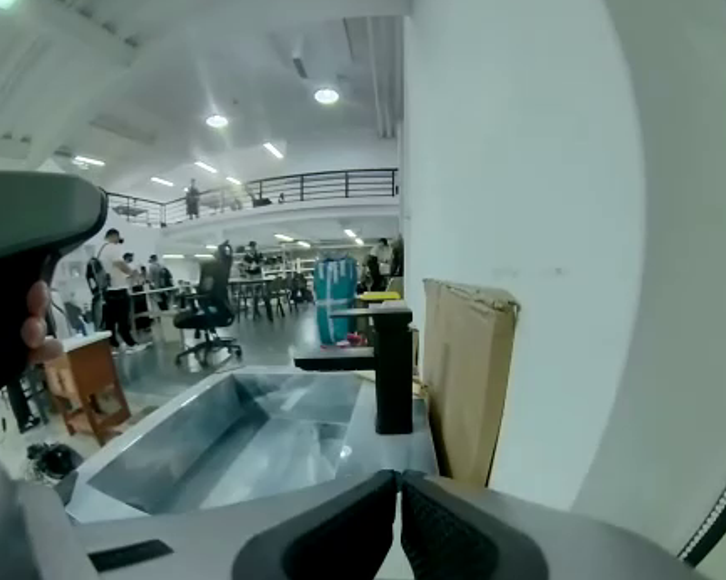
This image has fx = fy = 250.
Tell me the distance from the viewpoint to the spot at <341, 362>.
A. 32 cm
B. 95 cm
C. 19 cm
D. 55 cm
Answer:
A.
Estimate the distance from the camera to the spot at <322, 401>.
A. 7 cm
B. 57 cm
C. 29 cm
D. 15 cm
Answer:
B.
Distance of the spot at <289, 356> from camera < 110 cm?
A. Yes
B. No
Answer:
B.
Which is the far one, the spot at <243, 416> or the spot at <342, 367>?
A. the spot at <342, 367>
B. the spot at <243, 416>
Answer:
B.
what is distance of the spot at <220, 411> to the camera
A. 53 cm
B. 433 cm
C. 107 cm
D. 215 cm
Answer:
A.
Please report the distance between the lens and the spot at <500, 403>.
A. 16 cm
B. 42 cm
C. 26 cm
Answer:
A.
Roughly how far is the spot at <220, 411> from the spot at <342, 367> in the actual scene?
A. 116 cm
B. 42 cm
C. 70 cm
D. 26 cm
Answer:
B.
